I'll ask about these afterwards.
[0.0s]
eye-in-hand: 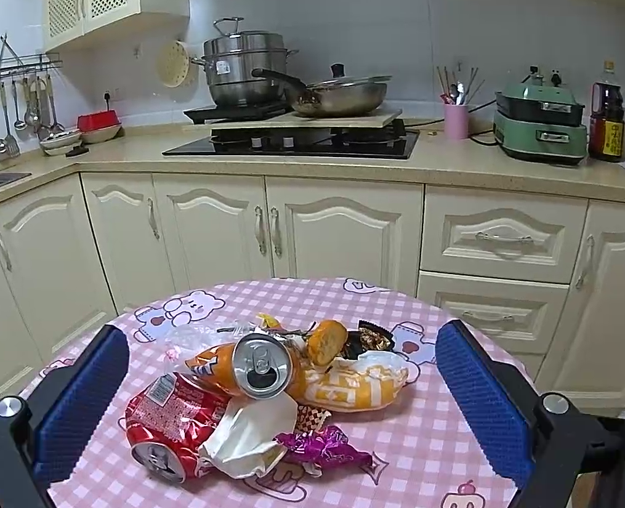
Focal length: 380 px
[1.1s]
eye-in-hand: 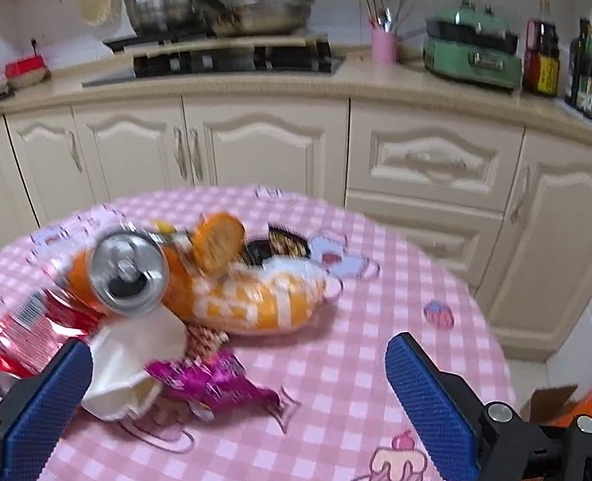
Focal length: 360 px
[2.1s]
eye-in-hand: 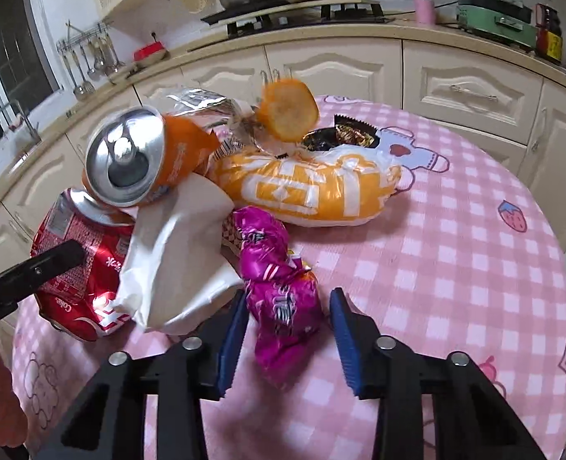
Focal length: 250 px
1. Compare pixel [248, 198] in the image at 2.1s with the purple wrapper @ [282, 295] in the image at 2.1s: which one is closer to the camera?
The purple wrapper @ [282, 295] in the image at 2.1s.
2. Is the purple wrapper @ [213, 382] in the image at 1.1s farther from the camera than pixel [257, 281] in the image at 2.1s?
Yes.
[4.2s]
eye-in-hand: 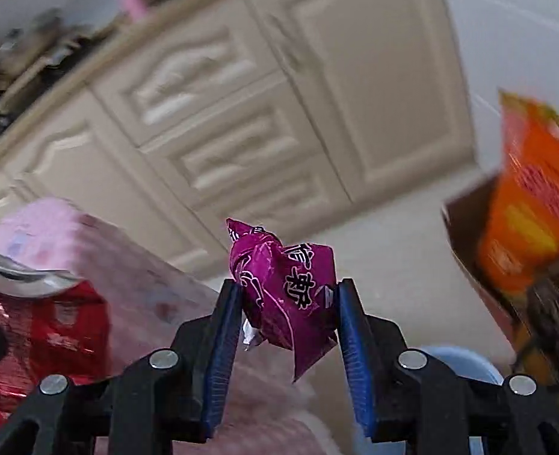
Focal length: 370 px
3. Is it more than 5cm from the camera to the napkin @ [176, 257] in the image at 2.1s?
Yes.
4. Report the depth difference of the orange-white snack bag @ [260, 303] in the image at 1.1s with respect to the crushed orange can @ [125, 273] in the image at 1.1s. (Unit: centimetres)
5.2cm.
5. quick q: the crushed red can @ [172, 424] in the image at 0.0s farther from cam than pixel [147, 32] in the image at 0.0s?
No.
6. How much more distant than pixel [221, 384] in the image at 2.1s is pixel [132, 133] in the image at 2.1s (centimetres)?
3.5cm.
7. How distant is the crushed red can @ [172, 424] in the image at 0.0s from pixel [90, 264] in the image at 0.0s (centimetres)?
131.1cm.
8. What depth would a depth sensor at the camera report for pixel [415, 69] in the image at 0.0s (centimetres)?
120.9cm.
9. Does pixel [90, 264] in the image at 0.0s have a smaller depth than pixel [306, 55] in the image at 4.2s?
No.
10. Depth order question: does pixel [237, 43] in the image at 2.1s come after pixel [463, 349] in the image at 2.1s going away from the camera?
Yes.
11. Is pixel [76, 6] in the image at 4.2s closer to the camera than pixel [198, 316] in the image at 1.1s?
No.
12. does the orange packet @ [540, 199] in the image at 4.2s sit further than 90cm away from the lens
No.
